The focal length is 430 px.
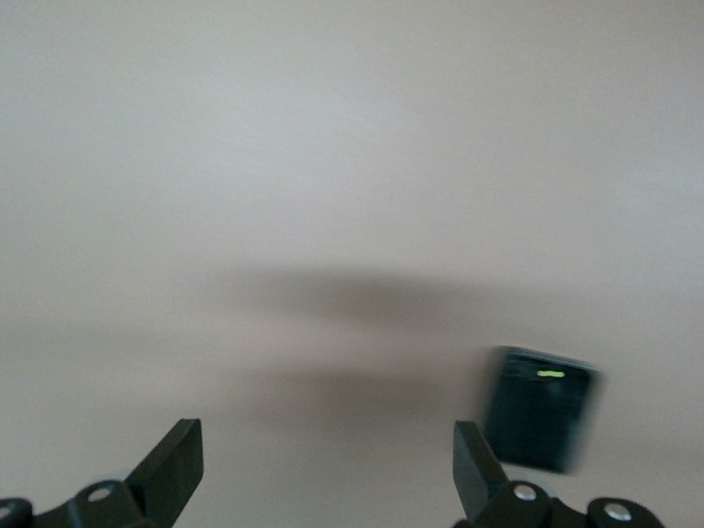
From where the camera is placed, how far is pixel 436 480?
318 mm

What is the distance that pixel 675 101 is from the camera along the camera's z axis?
0.281 m

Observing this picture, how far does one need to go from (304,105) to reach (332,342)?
16.1 cm

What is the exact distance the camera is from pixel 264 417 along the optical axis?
30.6cm

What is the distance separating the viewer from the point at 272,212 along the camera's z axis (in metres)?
0.286

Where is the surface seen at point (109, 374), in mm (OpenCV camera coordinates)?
(-173, 75, 298)

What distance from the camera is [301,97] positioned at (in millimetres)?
275

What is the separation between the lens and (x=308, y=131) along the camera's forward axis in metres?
0.279

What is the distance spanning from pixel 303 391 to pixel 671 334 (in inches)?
10.61

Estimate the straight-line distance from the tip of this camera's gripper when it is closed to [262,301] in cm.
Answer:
14.6

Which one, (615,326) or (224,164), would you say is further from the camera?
(615,326)

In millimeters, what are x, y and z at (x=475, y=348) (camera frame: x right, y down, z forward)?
(86, 57, 304)

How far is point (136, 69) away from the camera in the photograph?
0.884ft

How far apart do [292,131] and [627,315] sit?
0.878 ft

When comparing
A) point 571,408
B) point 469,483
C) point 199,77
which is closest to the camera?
point 469,483

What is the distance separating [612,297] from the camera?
0.300 m

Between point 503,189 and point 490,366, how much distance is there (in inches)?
4.93

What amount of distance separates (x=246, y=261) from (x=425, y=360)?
0.143 meters

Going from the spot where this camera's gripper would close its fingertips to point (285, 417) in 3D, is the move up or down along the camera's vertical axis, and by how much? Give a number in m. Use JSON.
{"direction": "down", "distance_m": 0.045}

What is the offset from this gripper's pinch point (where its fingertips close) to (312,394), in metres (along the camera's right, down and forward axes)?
(-0.020, 0.028, 0.141)

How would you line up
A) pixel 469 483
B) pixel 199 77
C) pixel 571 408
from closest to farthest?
pixel 469 483
pixel 199 77
pixel 571 408

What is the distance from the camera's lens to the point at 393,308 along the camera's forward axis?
0.977 ft

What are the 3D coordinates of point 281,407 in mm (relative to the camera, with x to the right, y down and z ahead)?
(-53, 100, 306)

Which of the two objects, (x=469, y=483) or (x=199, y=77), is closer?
(x=469, y=483)

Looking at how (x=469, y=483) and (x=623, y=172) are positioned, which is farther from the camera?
(x=623, y=172)

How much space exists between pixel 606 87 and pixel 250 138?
237mm

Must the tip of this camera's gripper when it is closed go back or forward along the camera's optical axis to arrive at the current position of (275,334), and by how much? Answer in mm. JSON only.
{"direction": "forward", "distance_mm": 134}
